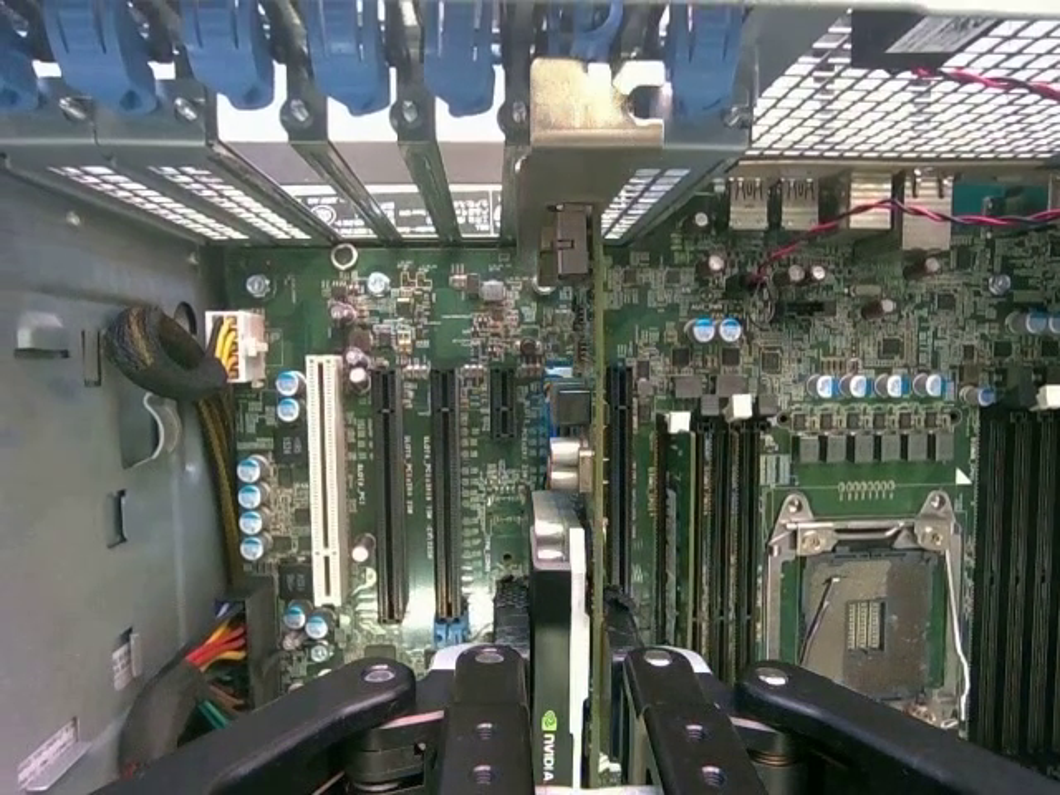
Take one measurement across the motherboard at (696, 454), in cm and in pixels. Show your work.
Actual size ≈ 27.8 cm
Edges: (239, 423), (991, 474)
Size in the image = sqrt((991 - 239)^2 + (474 - 423)^2) = 754 px
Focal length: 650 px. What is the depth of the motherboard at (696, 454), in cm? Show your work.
Depth = focal length * actual size / size in the image = 650 * 27.8 / 754 = 24.0 cm
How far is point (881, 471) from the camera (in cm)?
24.3
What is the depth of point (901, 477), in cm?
24.4
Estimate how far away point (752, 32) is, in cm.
11.8
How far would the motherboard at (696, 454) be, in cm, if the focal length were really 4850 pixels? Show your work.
Depth = focal length * actual size / size in the image = 4850 * 27.8 / 754 = 178.8 cm
